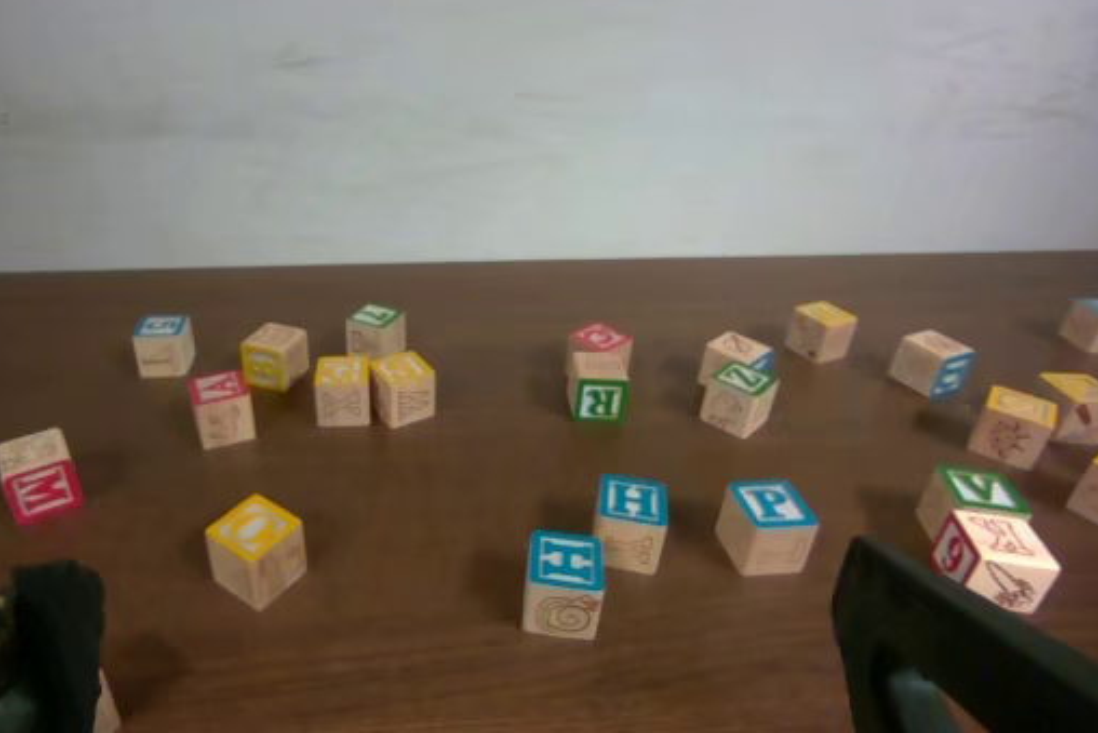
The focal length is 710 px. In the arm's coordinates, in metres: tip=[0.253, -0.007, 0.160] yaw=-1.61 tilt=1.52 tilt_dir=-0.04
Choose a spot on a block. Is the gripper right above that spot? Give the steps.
Block: at (256, 539)
Going straight down, the gripper lands: below the picture
Offset right in the picture ~ -0.076 m
Offset up in the picture ~ 0.152 m
Picture right, in the arm's axes = (cos(yaw), sin(yaw)) = (cos(-1.61), sin(-1.61)) = (-0.039, -0.999)
Picture up, in the arm's axes = (-sin(yaw), cos(yaw)) = (0.999, -0.039)
Move = offset right * picture right + offset up * picture up = -0.076 * (-0.039, -0.999) + 0.152 * (0.999, -0.039) = (0.155, 0.070) m
New position = tip + move = (0.253, -0.007) + (0.155, 0.070) = (0.408, 0.063) m
Distance to move = sqrt(0.155**2 + 0.070**2) = 0.170 m
Lined up (within 0.02 m)? 0.170 >= 0.02, so no
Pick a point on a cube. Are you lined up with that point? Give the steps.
Cube: at (770, 526)
Going straight down, the gripper lands: below the picture
Offset right in the picture ~ 0.147 m
Offset up in the picture ~ 0.166 m
Picture right, in the arm's axes = (cos(yaw), sin(yaw)) = (cos(-1.61), sin(-1.61)) = (-0.039, -0.999)
Picture up, in the arm's axes = (-sin(yaw), cos(yaw)) = (0.999, -0.039)
Move = offset right * picture right + offset up * picture up = 0.147 * (-0.039, -0.999) + 0.166 * (0.999, -0.039) = (0.160, -0.153) m
New position = tip + move = (0.253, -0.007) + (0.160, -0.153) = (0.413, -0.160) m
Distance to move = sqrt(0.160**2 + (-0.153)**2) = 0.221 m
Lined up (within 0.02 m)? 0.221 >= 0.02, so no
